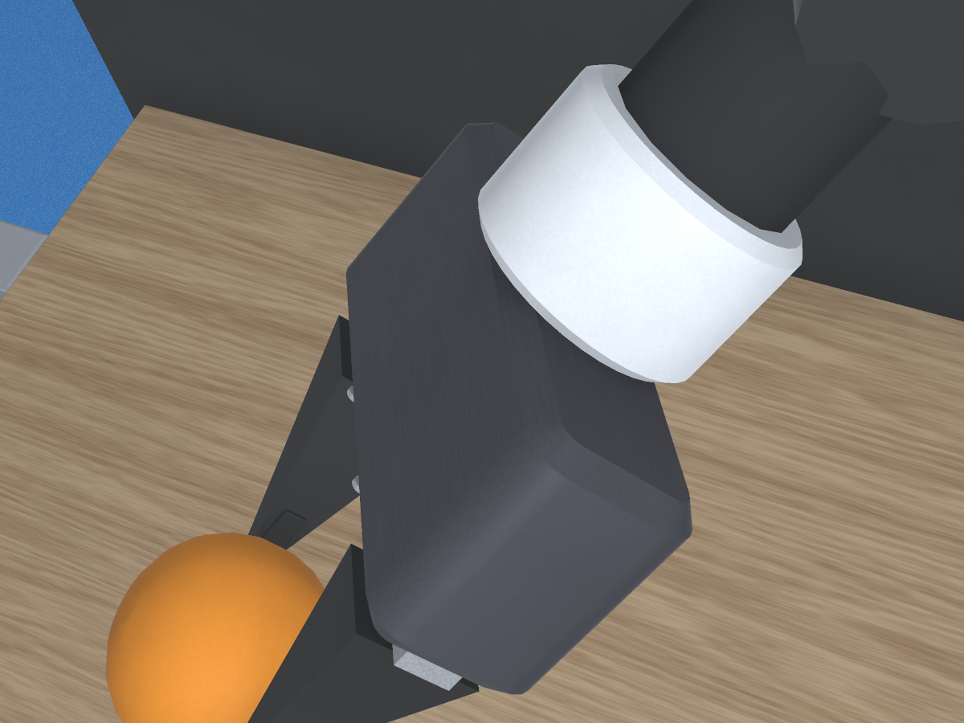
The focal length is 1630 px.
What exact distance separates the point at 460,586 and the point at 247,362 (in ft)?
1.073

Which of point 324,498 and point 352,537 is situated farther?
point 352,537

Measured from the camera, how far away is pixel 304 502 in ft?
1.405

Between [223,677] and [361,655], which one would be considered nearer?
[361,655]

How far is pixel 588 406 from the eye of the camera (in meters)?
0.318

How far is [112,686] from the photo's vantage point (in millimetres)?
399

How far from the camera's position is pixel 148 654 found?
388 mm

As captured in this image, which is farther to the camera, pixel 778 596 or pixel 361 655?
pixel 778 596

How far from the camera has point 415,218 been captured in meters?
0.400

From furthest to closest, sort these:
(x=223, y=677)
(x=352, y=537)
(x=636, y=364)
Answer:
(x=352, y=537), (x=223, y=677), (x=636, y=364)

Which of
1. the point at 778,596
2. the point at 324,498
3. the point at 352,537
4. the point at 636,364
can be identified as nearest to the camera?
the point at 636,364

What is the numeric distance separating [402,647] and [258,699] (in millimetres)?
74

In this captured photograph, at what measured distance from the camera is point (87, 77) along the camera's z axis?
209.2 cm

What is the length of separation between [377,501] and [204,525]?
26.1 cm

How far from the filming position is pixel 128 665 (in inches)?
15.44

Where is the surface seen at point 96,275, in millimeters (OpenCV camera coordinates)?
(-157, -35, 666)

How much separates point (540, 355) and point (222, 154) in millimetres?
398

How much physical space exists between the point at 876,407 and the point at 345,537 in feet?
0.626

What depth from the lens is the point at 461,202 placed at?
0.381 metres

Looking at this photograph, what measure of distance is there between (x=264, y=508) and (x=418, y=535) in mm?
125

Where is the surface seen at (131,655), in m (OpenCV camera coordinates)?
(-0.084, 0.071, 0.392)

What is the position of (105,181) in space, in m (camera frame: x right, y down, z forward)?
(-0.160, -0.077, 0.695)

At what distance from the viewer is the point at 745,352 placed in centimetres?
58.8
